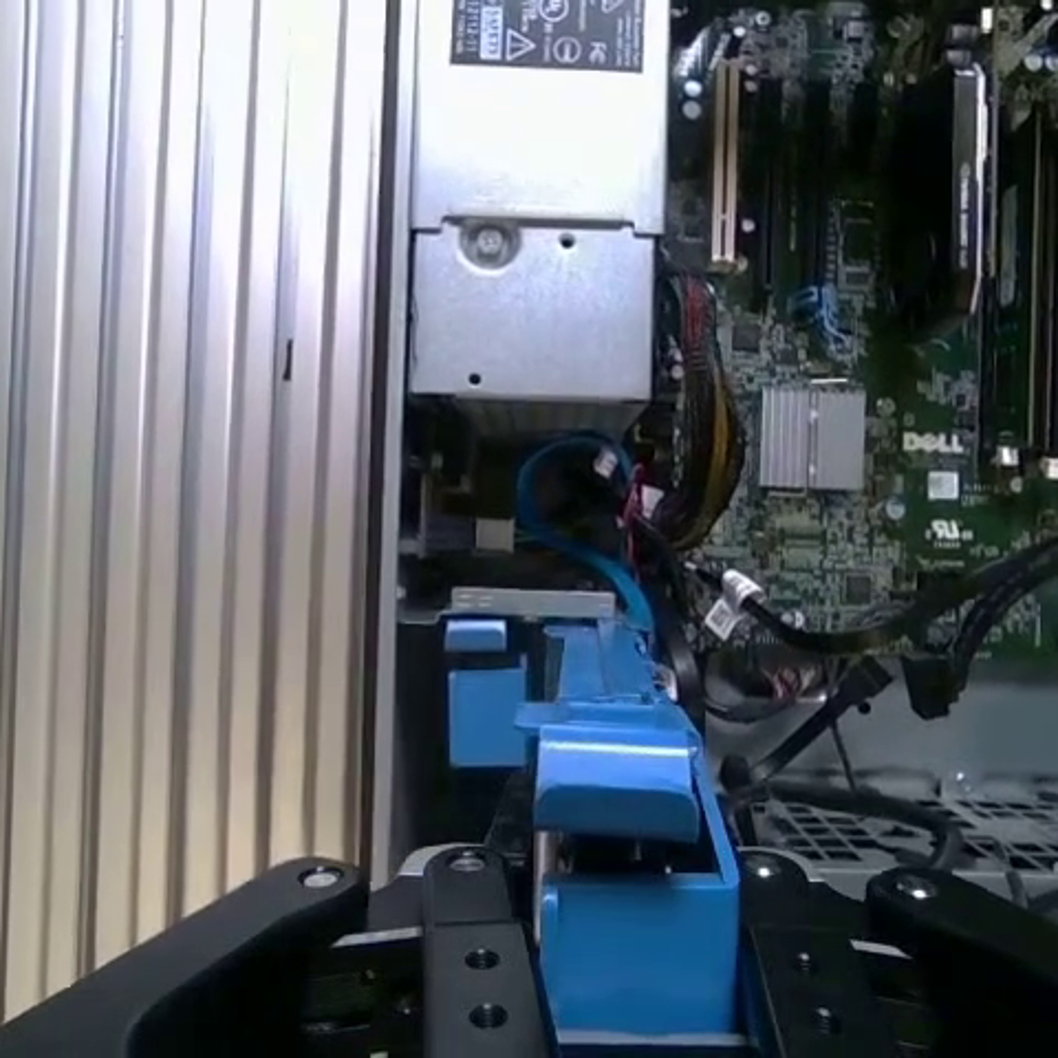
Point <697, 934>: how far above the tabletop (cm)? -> 28.4 centimeters
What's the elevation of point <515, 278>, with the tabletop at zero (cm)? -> 16.4 centimeters
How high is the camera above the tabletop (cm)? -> 38.7 centimeters
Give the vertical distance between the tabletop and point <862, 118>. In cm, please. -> 2.5 centimeters
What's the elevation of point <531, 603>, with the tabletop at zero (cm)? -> 15.1 centimeters
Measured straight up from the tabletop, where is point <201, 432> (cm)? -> 0.0 centimeters
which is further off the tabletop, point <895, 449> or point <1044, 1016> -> Point <1044, 1016>
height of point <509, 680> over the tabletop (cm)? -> 15.2 centimeters
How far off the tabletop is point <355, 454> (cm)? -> 0.0 centimeters
